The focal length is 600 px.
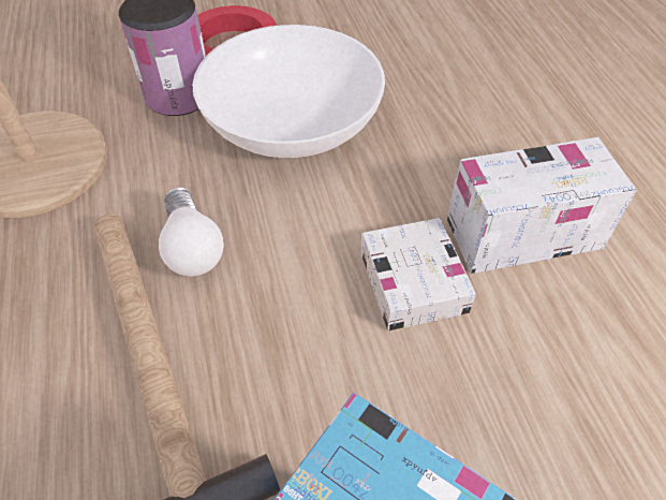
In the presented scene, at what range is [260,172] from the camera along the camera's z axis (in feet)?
1.971

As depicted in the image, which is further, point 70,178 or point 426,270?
point 70,178

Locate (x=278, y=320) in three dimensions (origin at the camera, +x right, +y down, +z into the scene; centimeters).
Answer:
(-4.5, 5.8, 49.6)

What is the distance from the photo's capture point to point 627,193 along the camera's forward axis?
48.1 cm

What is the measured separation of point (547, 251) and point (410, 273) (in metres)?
0.130

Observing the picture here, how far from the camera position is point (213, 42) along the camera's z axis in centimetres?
73.8

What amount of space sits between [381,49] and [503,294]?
1.194 feet

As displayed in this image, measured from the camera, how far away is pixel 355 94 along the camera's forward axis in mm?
646

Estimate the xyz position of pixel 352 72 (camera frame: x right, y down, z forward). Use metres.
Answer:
(0.021, -0.193, 0.654)

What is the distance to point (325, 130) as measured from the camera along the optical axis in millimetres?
632

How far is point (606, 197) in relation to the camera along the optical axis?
0.479 m

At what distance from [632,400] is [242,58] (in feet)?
1.646

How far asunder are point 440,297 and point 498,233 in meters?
0.071

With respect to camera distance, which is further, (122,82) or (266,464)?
(122,82)

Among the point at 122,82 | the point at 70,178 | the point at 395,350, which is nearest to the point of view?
the point at 395,350

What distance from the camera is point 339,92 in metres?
0.660

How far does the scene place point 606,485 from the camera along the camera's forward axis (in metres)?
0.414

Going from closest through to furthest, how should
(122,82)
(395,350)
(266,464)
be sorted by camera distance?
(266,464) < (395,350) < (122,82)

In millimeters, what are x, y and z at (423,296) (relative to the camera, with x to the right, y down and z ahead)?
(71, 37, 474)

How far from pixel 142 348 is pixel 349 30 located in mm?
488

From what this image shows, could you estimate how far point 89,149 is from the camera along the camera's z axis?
1.972 feet

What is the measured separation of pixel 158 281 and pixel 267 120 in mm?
221

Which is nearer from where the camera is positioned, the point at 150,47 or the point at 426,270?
the point at 426,270
